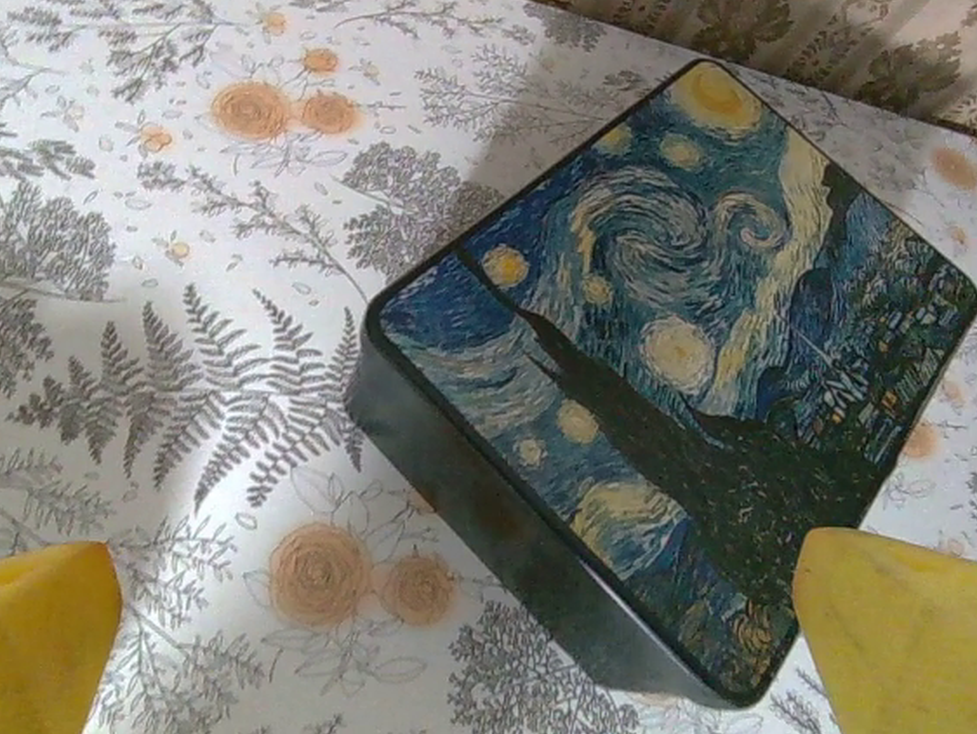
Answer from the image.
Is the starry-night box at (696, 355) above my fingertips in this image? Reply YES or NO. YES
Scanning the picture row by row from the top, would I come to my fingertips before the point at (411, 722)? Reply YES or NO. YES
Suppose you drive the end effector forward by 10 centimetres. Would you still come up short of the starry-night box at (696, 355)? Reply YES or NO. YES
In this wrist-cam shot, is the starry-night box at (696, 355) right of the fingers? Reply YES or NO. YES
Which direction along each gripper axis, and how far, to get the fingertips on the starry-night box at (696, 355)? 9.5 centimetres to the right; 5.2 centimetres down; 15.8 centimetres forward
